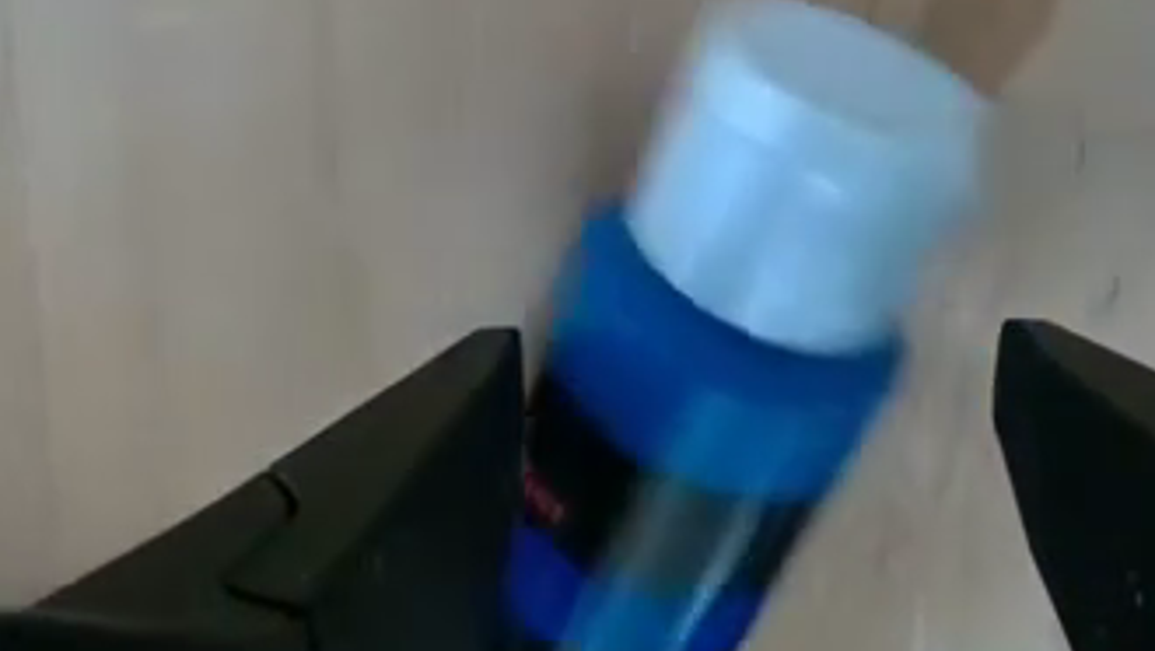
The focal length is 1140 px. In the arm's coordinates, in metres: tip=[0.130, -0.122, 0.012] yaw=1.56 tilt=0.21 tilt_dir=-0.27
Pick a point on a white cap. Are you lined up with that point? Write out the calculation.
White cap: at (813, 162)
Spot straight below the gripper: (751, 359)
Offset right in the picture ≈ 0.004 m
Offset up in the picture ≈ 0.023 m
Picture right, in the arm's axes = (cos(yaw), sin(yaw)) = (cos(1.56), sin(1.56)) = (0.011, 1.000)
Picture up, in the arm's axes = (-sin(yaw), cos(yaw)) = (-1.000, 0.011)
Move = offset right * picture right + offset up * picture up = 0.004 * (0.011, 1.000) + 0.023 * (-1.000, 0.011) = (-0.023, 0.004) m
Goal = tip + move = (0.130, -0.122) + (-0.023, 0.004) = (0.107, -0.118) m
Distance to move = sqrt((-0.023)^2 + 0.004^2) = 0.023 m
Lined up (within 0.02 m)? 0.023 >= 0.02, so no
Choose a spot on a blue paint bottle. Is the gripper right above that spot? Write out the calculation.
Blue paint bottle: at (733, 278)
Spot straight below the gripper: (751, 359)
Offset right in the picture ≈ -0.003 m
Offset up in the picture ≈ 0.012 m
Picture right, in the arm's axes = (cos(yaw), sin(yaw)) = (cos(1.56), sin(1.56)) = (0.011, 1.000)
Picture up, in the arm's axes = (-sin(yaw), cos(yaw)) = (-1.000, 0.011)
Move = offset right * picture right + offset up * picture up = -0.003 * (0.011, 1.000) + 0.012 * (-1.000, 0.011) = (-0.012, -0.003) m
Goal = tip + move = (0.130, -0.122) + (-0.012, -0.003) = (0.118, -0.125) m
Distance to move = sqrt((-0.012)^2 + (-0.003)^2) = 0.012 m
Lined up (within 0.02 m)? 0.012 < 0.02, so yes
